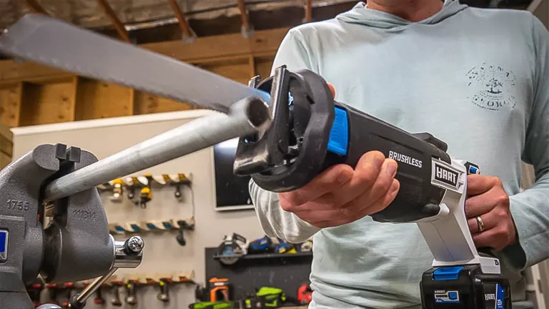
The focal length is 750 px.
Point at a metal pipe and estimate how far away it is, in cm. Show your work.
Location: (166, 146)
Endpoints: (46, 194), (266, 108)
Size in the image = √((266 − 46)² + (194 − 108)²) = 236 px
Actual size ≈ 22.8 cm
Depth = focal length × actual size / size in the image = 750 × 22.8 / 236 = 72.5 cm
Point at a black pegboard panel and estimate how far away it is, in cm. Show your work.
Location: (261, 272)
Endpoints: (206, 272), (309, 273)
Size in the image = √((309 − 206)² + (273 − 272)²) = 103 px
Actual size ≈ 45.1 cm
Depth = focal length × actual size / size in the image = 750 × 45.1 / 103 = 328.4 cm
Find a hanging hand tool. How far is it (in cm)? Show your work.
Location: (145, 191)
Endpoints: (143, 208), (147, 174)
Size in the image = √((147 − 143)² + (208 − 174)²) = 34 px
Actual size ≈ 16.1 cm
Depth = focal length × actual size / size in the image = 750 × 16.1 / 34 = 355.1 cm
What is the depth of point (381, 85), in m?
1.220
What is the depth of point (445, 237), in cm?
100.2
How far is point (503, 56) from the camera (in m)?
1.246
